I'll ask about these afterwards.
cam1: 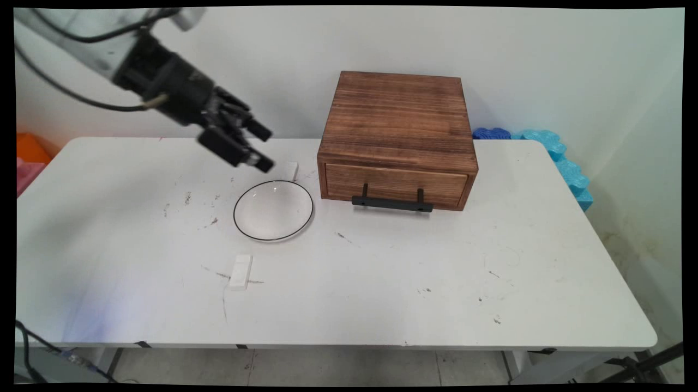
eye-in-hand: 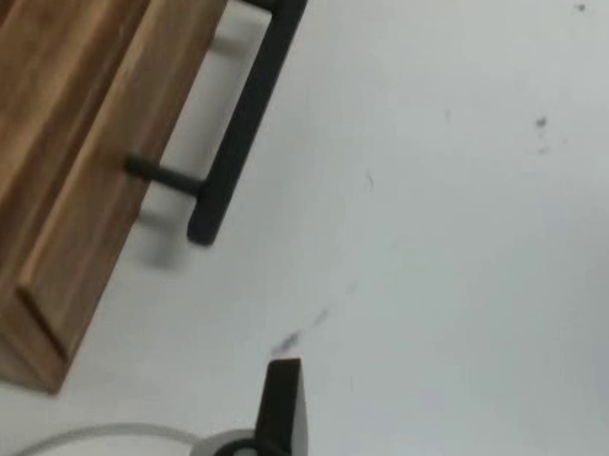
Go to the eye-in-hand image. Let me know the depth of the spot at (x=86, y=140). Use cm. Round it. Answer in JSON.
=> {"answer_cm": 40}
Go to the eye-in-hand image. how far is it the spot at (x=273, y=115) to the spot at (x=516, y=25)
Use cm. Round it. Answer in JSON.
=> {"answer_cm": 18}
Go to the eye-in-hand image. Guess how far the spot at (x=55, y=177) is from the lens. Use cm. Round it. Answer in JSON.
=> {"answer_cm": 39}
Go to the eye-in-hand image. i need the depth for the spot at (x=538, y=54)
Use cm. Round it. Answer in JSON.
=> {"answer_cm": 59}
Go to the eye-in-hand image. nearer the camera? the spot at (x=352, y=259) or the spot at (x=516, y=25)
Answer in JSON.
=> {"answer": "spot at (x=352, y=259)"}
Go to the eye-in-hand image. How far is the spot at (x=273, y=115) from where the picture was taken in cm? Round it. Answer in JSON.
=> {"answer_cm": 56}
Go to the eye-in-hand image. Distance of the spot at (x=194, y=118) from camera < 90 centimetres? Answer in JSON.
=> {"answer": true}
